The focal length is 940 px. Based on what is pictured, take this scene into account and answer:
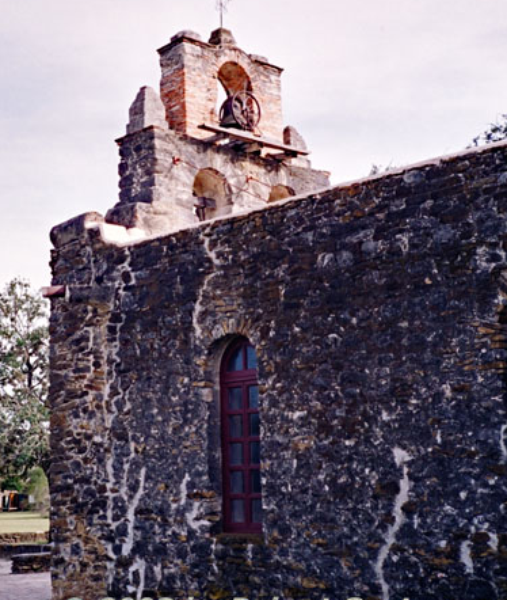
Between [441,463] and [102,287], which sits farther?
[102,287]

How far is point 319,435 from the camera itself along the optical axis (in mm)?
9578

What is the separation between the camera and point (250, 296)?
34.3ft

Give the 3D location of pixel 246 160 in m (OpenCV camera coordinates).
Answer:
(-0.12, -2.18, 14.65)

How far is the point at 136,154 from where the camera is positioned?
44.0ft

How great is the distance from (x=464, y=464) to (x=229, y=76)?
8.62 metres

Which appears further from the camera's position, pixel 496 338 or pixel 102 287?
pixel 102 287

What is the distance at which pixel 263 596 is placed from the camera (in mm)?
9835

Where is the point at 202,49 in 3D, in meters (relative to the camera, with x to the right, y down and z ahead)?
(-0.78, -3.82, 14.25)

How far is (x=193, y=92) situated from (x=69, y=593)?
23.9ft

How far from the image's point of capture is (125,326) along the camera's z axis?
11.9 m

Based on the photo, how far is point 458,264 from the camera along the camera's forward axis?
868cm

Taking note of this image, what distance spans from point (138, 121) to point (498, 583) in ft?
27.1

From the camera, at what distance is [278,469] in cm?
991

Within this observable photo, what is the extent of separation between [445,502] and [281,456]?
2031 millimetres

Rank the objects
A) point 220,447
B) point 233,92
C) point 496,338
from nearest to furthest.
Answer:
point 496,338 < point 220,447 < point 233,92

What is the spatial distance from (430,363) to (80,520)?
5.42 meters

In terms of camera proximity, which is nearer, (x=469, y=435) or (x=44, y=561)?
(x=469, y=435)

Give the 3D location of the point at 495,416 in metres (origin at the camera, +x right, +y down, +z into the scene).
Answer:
(2.13, 1.02, 8.27)

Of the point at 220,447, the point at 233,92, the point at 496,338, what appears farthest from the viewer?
the point at 233,92

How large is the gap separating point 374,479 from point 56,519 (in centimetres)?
490

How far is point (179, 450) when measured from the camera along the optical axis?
11.0 m

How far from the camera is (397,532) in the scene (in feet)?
28.8
